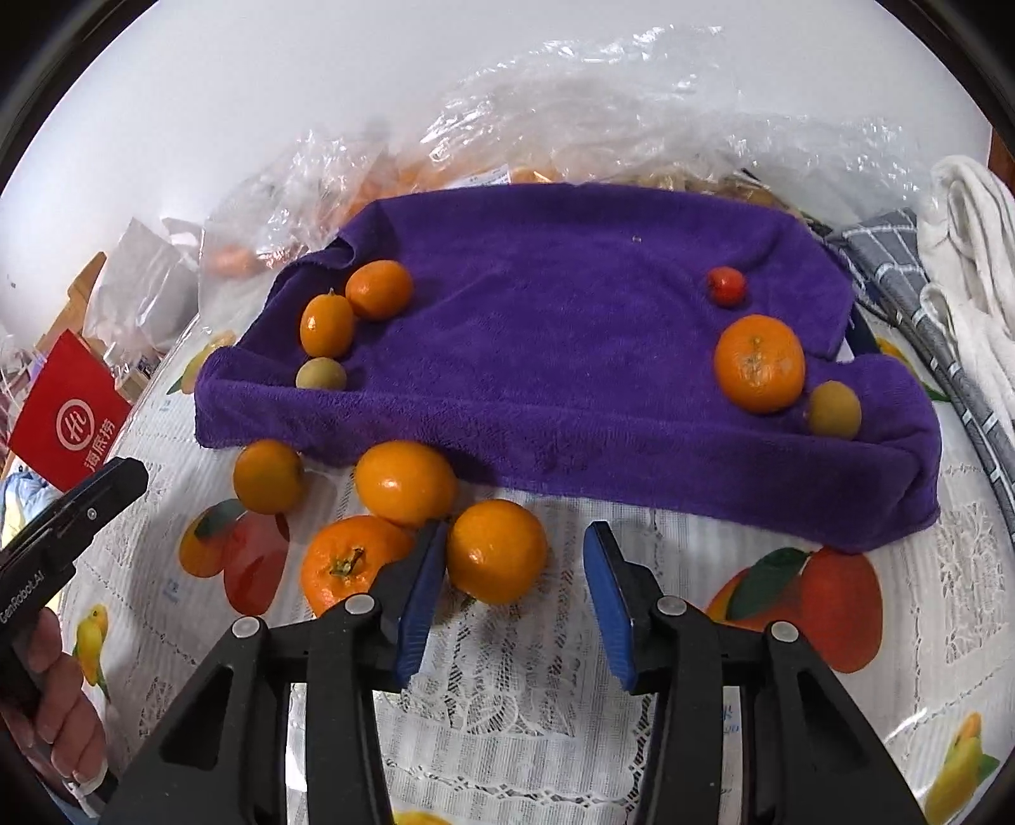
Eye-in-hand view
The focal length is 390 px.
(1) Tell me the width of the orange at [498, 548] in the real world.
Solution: 2.8 centimeters
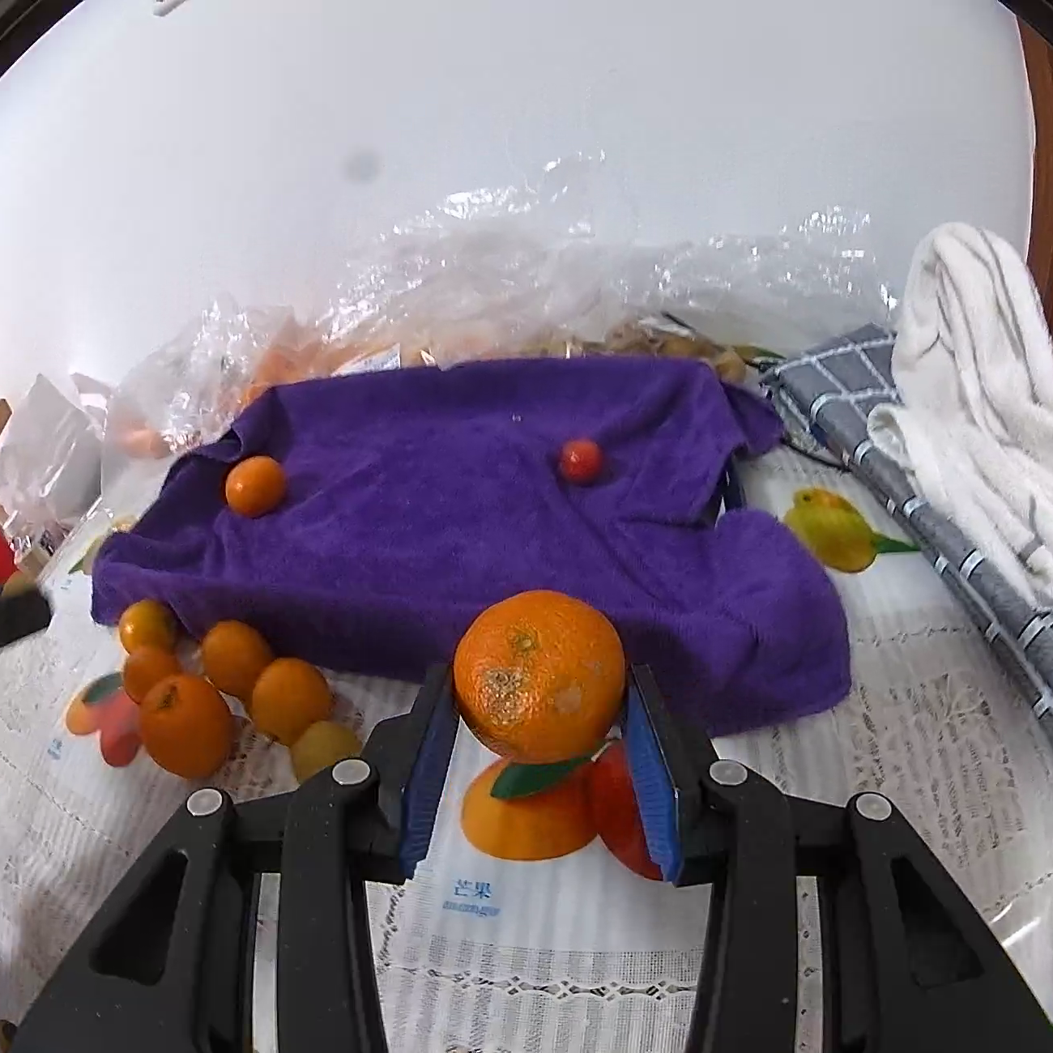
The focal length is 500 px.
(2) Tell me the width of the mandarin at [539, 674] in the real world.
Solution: 3.8 centimeters
